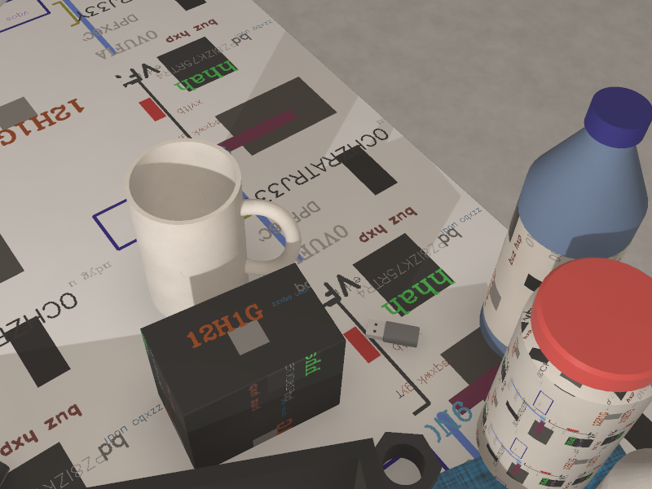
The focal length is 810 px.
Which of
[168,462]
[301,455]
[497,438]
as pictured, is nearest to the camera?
[301,455]

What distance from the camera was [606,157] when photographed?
16.00 inches

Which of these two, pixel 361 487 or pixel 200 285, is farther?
pixel 200 285

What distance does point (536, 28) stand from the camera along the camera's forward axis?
200.9 centimetres

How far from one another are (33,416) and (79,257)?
12.3 cm

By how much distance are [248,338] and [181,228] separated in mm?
75

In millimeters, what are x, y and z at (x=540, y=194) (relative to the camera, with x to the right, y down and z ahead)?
(114, -27, 434)

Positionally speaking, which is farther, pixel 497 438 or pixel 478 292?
pixel 478 292

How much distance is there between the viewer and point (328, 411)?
20.17 inches

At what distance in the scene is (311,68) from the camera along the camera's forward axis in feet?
2.329

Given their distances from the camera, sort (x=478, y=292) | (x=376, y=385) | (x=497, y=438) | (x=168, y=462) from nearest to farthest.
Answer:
1. (x=497, y=438)
2. (x=168, y=462)
3. (x=376, y=385)
4. (x=478, y=292)

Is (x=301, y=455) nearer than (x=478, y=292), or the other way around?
(x=301, y=455)

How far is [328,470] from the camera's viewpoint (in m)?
0.421

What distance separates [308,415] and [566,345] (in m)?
0.187

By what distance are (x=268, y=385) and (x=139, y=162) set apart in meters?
0.158

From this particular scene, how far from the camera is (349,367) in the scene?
53.2cm

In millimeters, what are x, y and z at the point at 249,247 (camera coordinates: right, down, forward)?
(-55, 2, 589)

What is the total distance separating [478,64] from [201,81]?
4.398 feet

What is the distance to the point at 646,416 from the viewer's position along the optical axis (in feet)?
1.699

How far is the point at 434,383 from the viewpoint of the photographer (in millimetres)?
527

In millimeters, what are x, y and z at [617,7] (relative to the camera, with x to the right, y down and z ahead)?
(741, -602, 2073)

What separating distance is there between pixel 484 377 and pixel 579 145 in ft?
0.595

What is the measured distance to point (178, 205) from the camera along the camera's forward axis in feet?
1.796
